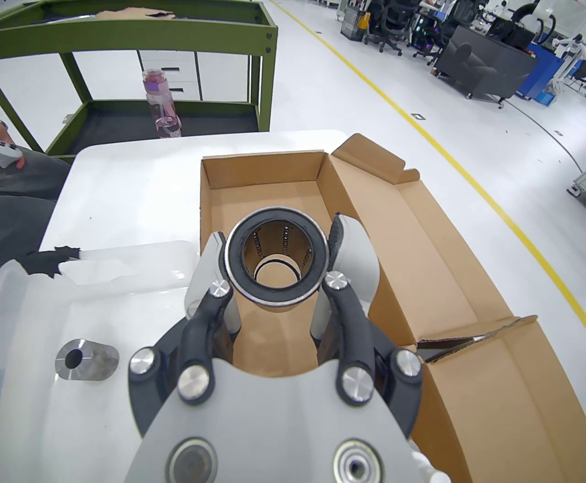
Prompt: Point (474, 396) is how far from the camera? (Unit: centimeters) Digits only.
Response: 21.1

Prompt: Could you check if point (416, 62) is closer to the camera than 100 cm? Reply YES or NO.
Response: NO

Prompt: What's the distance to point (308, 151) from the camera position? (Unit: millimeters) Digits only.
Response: 380

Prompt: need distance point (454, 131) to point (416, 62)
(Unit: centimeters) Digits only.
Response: 214.7

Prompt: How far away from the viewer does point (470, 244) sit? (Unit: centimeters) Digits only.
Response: 119.4

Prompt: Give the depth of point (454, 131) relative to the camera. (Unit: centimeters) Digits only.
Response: 196.7

